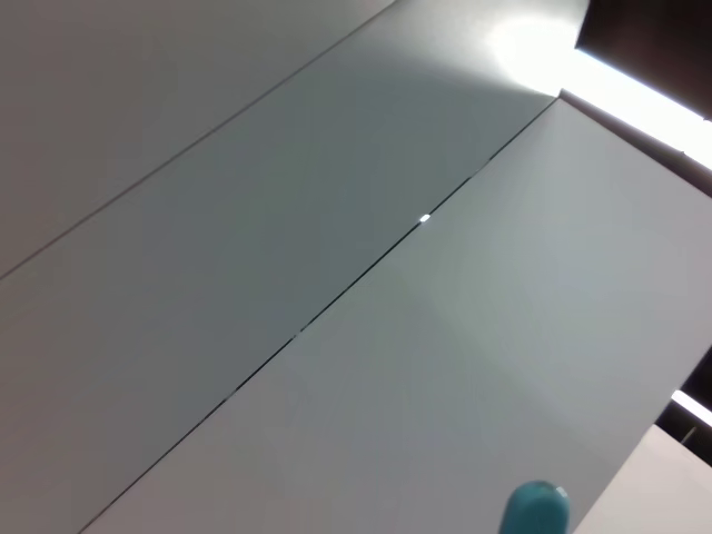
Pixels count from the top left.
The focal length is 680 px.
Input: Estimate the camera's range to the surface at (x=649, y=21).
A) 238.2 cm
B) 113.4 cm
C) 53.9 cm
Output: A
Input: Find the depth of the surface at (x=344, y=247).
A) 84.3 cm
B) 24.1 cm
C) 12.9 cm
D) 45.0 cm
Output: A
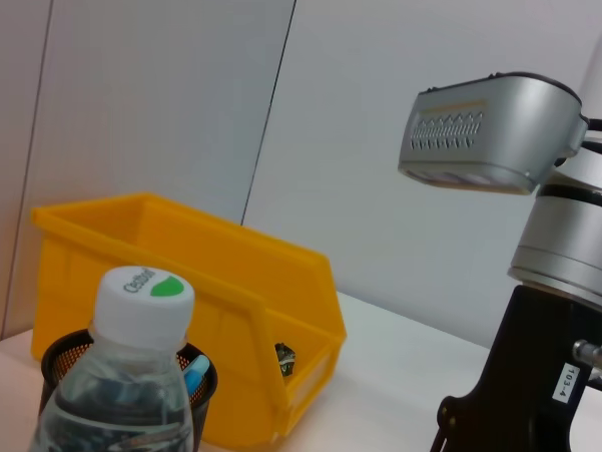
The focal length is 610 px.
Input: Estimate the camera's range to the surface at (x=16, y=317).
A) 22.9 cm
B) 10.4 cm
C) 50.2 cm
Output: C
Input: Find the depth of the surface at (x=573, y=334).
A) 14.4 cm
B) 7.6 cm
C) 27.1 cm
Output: C
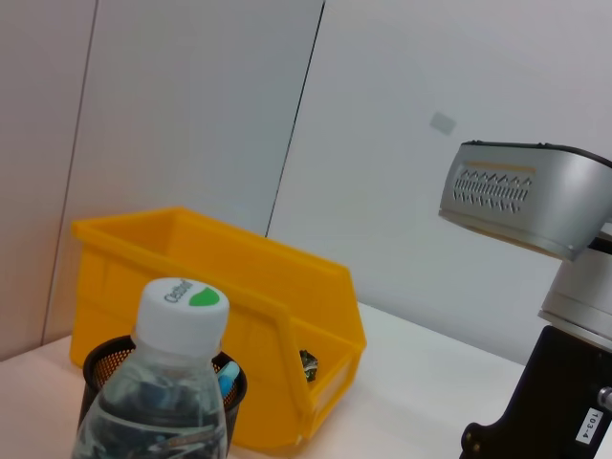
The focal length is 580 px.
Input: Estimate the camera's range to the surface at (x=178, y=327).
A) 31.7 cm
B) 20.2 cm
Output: B
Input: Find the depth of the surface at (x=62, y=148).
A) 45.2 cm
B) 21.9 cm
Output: A
